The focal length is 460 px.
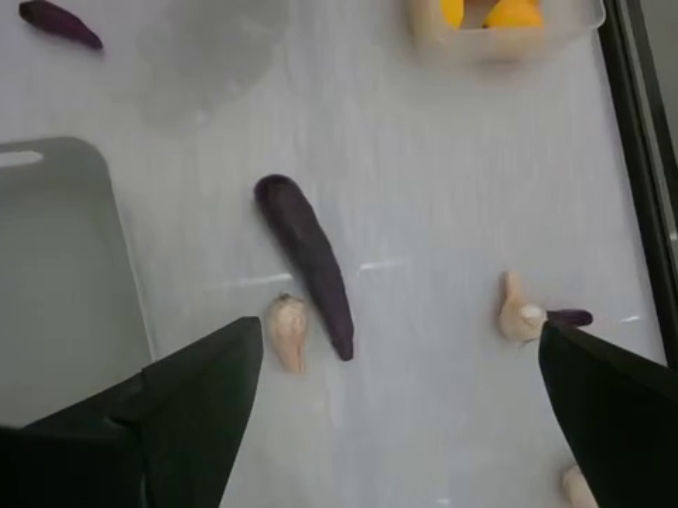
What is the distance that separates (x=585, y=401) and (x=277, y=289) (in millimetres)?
326

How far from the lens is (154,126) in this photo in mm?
393

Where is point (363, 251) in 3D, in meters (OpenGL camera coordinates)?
(0.023, 0.002, -0.419)

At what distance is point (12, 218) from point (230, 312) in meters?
0.175

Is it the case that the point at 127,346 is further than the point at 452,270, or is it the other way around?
the point at 452,270

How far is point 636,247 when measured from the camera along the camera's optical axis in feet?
1.621

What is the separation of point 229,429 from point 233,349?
15 millimetres

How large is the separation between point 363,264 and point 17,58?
327mm

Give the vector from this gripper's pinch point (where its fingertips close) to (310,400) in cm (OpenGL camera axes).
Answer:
(-4.0, -10.4, -27.9)

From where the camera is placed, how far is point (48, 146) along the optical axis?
297 mm

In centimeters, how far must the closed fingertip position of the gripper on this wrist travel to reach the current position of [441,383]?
33.4

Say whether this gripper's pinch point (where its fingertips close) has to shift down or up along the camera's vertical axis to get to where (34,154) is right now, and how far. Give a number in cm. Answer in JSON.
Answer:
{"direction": "up", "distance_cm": 8.3}

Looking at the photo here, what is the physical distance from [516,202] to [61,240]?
1.353 feet

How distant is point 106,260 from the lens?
36.5cm

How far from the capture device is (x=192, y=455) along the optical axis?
7.4 centimetres

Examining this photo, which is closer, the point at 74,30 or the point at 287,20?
the point at 74,30

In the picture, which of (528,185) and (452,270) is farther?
(528,185)

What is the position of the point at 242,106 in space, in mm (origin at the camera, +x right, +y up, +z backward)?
(-86, 132, -414)

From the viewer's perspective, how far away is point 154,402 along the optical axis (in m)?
0.066

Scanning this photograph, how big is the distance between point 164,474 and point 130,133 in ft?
1.239

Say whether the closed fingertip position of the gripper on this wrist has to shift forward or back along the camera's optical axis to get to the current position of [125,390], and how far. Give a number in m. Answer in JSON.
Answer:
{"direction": "back", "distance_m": 0.038}

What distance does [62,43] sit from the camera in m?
0.386

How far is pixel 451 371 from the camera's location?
42.1 centimetres

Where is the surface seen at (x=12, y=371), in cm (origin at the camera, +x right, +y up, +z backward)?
(-23.5, -8.5, -33.8)

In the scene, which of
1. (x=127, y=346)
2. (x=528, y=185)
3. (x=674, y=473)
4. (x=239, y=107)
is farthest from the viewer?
(x=528, y=185)

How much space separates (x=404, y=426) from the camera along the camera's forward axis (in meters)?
0.403

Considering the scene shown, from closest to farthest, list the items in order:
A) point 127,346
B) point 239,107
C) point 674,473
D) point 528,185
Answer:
1. point 674,473
2. point 127,346
3. point 239,107
4. point 528,185
